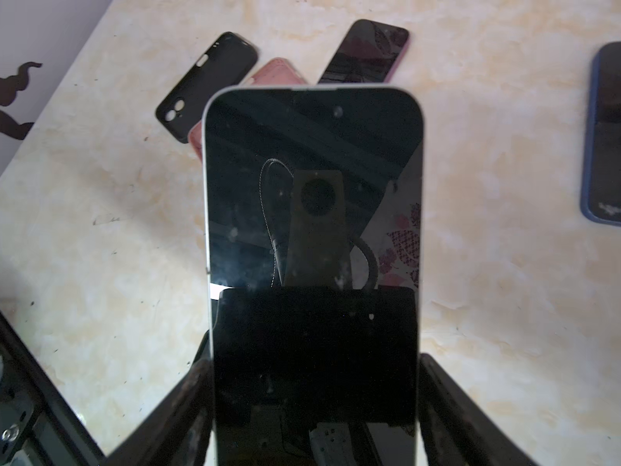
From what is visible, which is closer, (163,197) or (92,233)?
(163,197)

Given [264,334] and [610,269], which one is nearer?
[264,334]

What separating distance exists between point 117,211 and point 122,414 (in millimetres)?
223

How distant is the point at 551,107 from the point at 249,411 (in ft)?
1.01

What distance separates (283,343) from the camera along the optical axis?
0.09 m

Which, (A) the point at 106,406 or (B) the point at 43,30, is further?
(B) the point at 43,30

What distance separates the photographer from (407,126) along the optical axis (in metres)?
0.08

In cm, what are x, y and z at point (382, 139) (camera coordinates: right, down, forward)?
(2.3, -2.8, 8.2)

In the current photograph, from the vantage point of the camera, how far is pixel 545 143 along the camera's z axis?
21.7cm

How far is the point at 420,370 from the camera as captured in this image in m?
0.09

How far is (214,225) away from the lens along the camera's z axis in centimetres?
8.7

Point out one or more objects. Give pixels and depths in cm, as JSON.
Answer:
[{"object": "phone", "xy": [314, 181], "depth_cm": 8.4}]

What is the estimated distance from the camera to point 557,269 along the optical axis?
198 mm

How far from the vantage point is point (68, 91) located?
0.45m

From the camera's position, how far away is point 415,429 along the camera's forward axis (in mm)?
93

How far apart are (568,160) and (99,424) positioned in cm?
50.6

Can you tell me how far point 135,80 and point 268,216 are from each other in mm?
458

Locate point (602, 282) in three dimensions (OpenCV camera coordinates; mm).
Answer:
(212, 33, 189)
